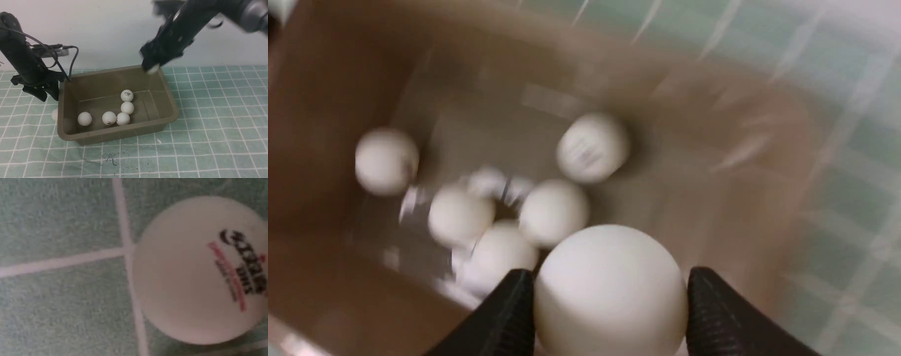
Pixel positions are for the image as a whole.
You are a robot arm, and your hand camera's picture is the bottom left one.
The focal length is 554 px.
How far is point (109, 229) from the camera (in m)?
0.16
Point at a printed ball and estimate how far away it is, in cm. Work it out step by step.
Location: (206, 270)
Edges: (197, 196), (216, 344)
Apparent size = √((216 - 197)² + (344 - 196)²) = 149 px
Real size ≈ 3.7 cm
Distance from the camera = focal length × real size / apparent size = 554 × 3.7 / 149 = 13.8 cm
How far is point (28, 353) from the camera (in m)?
0.17
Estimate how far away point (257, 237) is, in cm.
13.5
